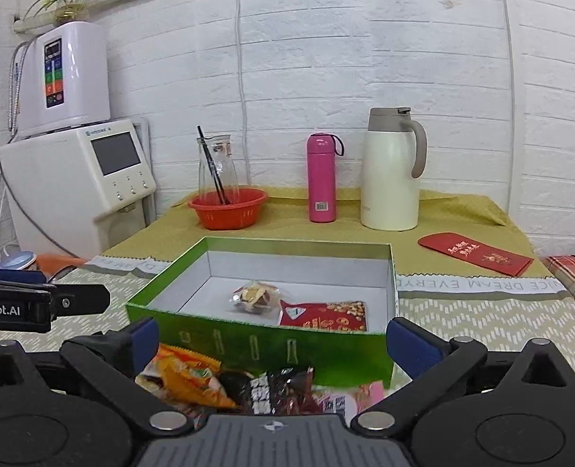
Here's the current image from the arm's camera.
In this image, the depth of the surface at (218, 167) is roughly 78cm.
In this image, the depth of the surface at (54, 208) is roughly 80cm.
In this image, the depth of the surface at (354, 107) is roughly 78cm.
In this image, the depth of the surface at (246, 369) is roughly 33cm.
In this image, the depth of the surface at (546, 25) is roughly 58cm.
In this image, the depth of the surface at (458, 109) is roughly 73cm.
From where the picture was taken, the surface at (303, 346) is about 31cm away.
